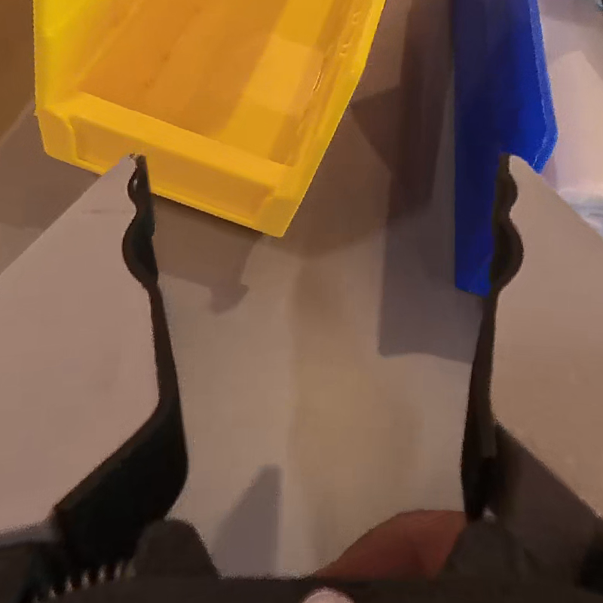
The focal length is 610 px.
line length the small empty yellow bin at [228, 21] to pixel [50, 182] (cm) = 14.4
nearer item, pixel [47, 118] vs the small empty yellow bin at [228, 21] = pixel [47, 118]
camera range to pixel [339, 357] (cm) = 24.9
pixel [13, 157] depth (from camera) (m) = 0.256
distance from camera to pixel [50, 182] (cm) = 25.4
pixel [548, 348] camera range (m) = 0.082
